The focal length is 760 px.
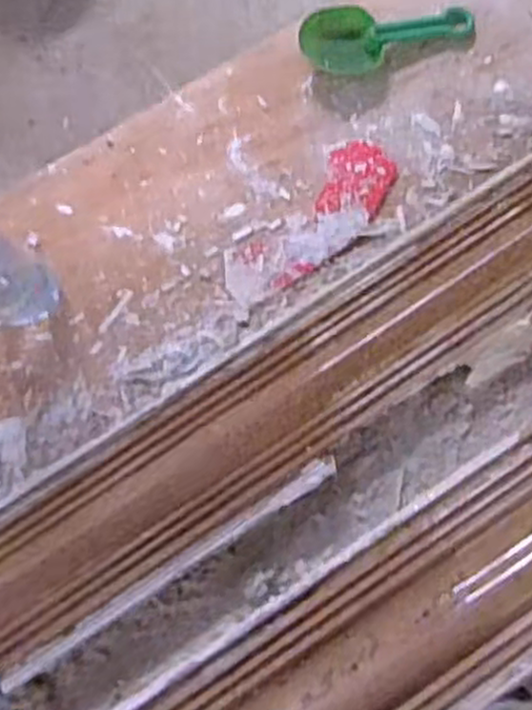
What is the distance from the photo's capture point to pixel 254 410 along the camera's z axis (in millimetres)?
677

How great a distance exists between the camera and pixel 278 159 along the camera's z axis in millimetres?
745

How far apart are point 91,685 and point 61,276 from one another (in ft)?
1.166

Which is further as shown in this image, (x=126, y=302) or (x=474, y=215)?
(x=126, y=302)

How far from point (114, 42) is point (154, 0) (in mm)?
137

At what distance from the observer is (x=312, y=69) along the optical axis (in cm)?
73.9

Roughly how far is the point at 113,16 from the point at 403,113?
47.28 inches

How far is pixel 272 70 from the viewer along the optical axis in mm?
755

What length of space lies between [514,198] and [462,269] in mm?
82

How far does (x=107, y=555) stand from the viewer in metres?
0.680

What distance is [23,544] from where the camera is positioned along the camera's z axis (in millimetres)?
683

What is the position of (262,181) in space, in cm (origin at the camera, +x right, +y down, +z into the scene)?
(-0.3, -17.4, 74.4)

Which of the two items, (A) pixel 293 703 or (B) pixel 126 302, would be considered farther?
(B) pixel 126 302

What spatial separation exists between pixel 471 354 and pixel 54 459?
1.273ft

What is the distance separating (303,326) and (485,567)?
0.245m

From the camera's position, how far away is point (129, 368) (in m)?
0.734

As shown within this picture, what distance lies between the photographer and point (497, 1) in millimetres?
742

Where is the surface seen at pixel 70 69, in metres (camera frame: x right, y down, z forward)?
(-0.448, -0.655, 1.690)

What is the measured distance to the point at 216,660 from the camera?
649 millimetres

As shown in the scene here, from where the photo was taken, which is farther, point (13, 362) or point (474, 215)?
point (13, 362)

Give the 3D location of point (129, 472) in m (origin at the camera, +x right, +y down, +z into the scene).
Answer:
(-0.115, 0.096, 0.686)
